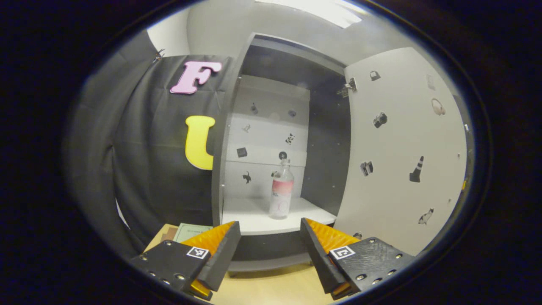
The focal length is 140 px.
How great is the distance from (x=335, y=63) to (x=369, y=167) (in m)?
0.430

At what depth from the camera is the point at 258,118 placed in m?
0.580

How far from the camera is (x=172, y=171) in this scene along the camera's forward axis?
579 millimetres

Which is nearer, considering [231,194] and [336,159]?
[336,159]

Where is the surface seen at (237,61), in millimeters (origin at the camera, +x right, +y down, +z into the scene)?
(-79, -255, 244)

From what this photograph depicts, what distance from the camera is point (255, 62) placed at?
39.6cm

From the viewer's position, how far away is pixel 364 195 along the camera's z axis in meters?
0.290

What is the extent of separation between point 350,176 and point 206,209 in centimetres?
71.2

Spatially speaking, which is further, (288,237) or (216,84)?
(216,84)

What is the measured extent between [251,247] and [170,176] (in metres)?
0.566

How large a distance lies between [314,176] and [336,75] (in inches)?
19.02

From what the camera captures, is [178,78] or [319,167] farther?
[178,78]

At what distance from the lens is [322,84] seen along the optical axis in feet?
1.667

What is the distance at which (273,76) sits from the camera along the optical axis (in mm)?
529

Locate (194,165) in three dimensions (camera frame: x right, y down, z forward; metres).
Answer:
(-0.394, 0.063, 0.627)

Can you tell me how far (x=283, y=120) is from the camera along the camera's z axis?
61.4 centimetres

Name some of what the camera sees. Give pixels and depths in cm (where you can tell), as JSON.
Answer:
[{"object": "bottle", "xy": [281, 191], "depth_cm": 37.4}, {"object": "open cabinet", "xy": [228, 140]}]

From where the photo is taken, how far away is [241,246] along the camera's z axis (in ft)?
1.369
